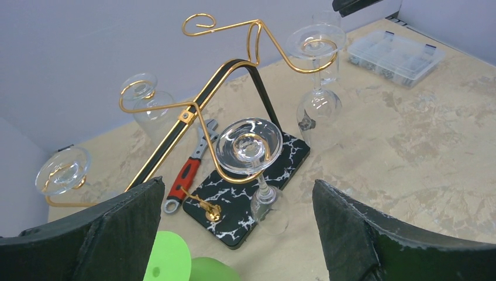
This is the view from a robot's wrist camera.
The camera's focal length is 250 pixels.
Tell me the sideways distance I'd have to cover to line up with the red-handled wrench at pixel (176, 196).
left 5.7 inches

I need the approach-axis distance from the fingertips to the red-handled wrench at pixel (176, 196).
6.9 inches

